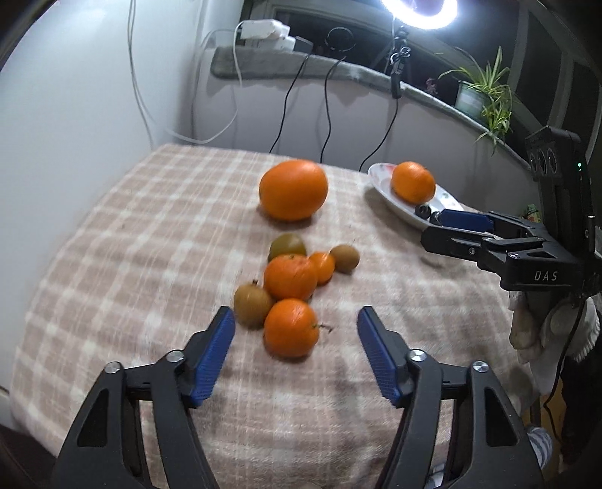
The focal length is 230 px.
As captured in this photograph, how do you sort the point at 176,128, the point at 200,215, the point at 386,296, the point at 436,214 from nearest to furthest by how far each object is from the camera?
the point at 386,296, the point at 200,215, the point at 436,214, the point at 176,128

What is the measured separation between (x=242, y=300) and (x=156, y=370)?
8.4 centimetres

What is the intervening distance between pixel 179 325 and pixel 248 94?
49.5cm

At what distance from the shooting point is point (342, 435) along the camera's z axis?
105 mm

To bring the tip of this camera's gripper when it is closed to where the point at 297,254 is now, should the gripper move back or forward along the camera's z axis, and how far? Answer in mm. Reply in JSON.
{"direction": "forward", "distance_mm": 58}

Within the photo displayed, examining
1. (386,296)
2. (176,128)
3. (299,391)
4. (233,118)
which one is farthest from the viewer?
(233,118)

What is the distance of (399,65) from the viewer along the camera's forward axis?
0.375m

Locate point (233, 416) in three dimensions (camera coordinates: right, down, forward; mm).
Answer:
(-36, 97, 105)

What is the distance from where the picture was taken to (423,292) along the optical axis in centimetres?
20.5

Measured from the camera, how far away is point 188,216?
0.221m

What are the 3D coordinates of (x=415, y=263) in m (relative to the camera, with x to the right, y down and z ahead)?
(0.135, 0.015, 0.238)

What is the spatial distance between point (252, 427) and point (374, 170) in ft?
1.145

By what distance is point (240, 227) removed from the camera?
22.5 centimetres

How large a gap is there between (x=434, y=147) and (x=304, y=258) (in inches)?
22.21

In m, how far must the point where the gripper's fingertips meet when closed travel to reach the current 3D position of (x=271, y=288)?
0.032

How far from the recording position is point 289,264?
157 millimetres

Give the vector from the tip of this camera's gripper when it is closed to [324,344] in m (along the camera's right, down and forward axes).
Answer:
(0.020, 0.032, 0.022)

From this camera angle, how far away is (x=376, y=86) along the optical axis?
1.308 feet

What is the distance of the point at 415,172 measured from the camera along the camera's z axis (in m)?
0.295

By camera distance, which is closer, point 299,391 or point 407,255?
point 299,391

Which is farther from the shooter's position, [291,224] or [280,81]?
[280,81]

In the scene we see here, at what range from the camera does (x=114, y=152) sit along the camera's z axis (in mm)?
227

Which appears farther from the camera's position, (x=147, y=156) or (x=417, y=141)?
(x=417, y=141)

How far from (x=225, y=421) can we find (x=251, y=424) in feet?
0.050

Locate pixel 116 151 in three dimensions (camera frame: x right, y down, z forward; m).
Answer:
(-0.254, -0.139, 0.230)

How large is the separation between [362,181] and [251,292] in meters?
0.285

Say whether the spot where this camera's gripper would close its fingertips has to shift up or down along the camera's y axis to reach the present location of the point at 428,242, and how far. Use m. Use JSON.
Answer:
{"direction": "up", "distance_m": 0.040}
